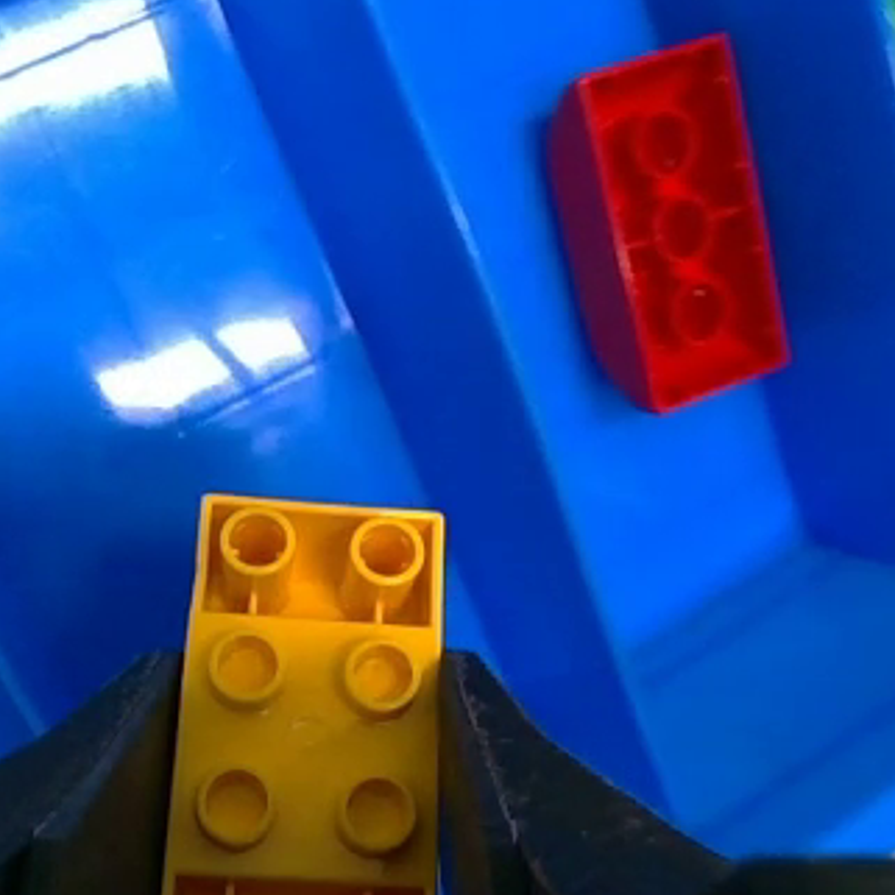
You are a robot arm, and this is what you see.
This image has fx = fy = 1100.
The physical width of the red plastic brick located at (676, 221) comes out to 3.8 centimetres.
Ranking the yellow two-by-four plastic brick located at (302, 779) and the red plastic brick located at (676, 221) by depth, the farther comes out as the red plastic brick.
The overall length of the red plastic brick located at (676, 221) works out to 6.4 centimetres.
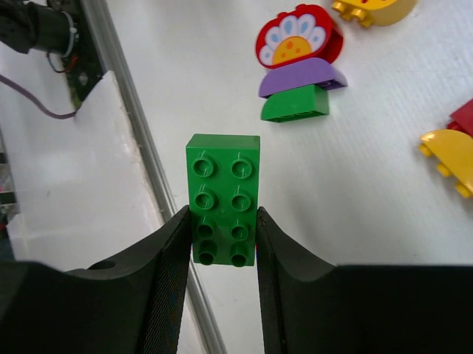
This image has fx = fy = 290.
The physical width of the green brick located at (223, 173) comes out to 3.0 centimetres.
The overall length of the green brick located at (223, 173) works out to 6.3 centimetres.
